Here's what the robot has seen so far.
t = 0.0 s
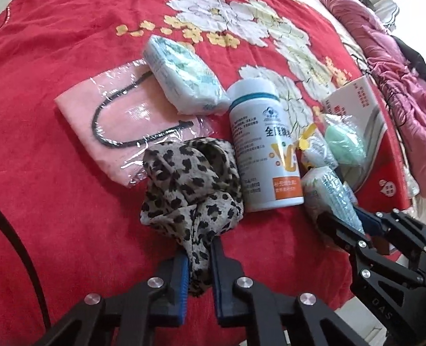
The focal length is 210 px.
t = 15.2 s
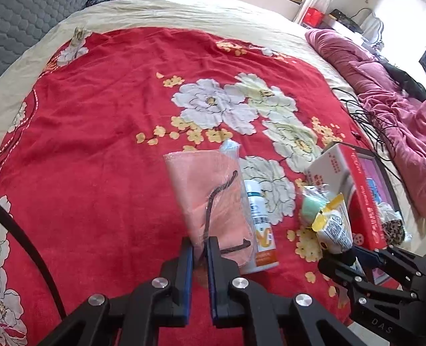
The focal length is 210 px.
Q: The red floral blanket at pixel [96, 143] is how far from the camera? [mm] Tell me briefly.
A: 259 mm from the camera.
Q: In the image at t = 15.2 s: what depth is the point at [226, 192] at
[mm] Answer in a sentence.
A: I'd estimate 135 mm.
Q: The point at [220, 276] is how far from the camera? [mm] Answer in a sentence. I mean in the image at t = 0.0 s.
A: The depth is 79 mm.
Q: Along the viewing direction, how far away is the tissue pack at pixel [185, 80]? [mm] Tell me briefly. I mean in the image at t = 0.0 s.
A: Around 129 mm.
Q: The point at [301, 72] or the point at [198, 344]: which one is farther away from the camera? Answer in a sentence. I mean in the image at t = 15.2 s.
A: The point at [301, 72] is farther.
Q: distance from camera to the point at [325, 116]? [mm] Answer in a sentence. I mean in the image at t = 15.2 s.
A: It's about 485 mm away.
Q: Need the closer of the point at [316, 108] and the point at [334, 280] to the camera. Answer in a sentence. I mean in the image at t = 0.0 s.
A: I'd say the point at [334, 280].
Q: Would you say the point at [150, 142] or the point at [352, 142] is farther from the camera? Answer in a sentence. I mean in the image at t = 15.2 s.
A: The point at [352, 142] is further.
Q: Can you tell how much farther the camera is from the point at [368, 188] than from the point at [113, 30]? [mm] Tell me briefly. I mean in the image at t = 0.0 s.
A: Something like 26 mm.
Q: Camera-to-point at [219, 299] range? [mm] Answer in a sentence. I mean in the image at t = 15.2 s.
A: The camera is 70 mm from the point at [219, 299].
